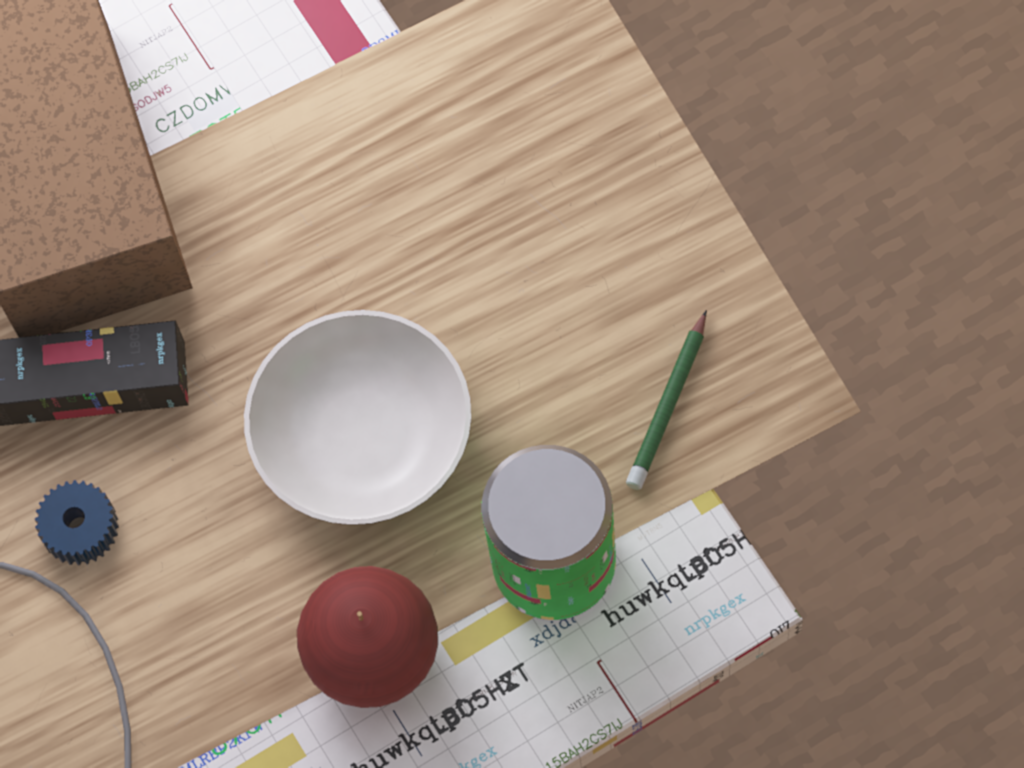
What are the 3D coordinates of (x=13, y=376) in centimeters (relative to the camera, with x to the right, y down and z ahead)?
(-30.1, -0.5, 181.1)

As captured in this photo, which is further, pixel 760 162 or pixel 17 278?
pixel 760 162

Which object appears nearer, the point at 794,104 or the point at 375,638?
the point at 375,638

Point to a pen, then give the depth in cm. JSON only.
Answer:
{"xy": [666, 405], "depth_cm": 181.1}

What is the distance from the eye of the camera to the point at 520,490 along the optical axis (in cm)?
169.1

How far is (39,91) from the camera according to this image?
5.996 ft

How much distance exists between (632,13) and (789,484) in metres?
0.470

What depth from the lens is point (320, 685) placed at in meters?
1.724

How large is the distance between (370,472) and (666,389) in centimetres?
18.6

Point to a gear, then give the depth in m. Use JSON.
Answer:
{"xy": [82, 536], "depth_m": 1.789}

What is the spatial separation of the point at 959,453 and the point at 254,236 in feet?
2.881

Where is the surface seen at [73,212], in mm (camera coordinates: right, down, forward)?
(-263, -103, 1798)

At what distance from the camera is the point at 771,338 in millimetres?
1833

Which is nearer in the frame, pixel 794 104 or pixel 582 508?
pixel 582 508

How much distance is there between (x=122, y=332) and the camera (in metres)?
1.817

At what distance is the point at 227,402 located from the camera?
1.837 m

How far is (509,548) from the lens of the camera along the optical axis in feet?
5.510

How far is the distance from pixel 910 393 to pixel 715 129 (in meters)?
0.301

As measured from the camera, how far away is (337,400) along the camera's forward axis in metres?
1.829
